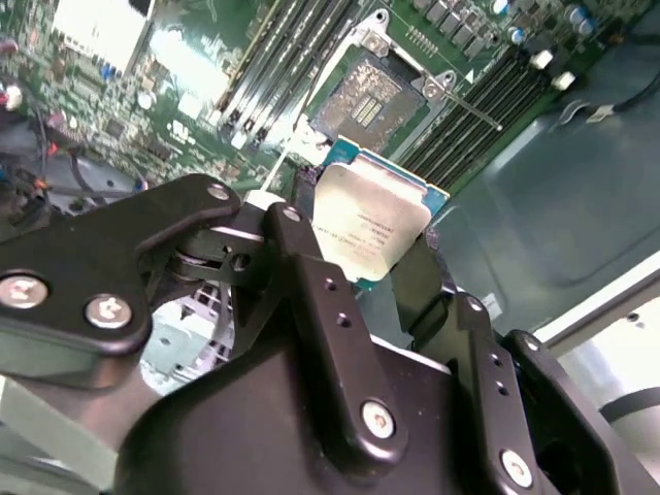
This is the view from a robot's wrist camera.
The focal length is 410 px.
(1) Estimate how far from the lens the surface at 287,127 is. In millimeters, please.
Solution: 273 mm
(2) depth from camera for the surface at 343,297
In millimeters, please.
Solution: 86 mm
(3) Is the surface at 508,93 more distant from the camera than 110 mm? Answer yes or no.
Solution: yes
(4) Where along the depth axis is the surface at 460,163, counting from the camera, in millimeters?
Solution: 283 mm
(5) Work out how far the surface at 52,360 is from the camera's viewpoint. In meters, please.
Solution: 0.056 m
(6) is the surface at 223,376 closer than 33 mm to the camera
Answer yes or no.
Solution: no
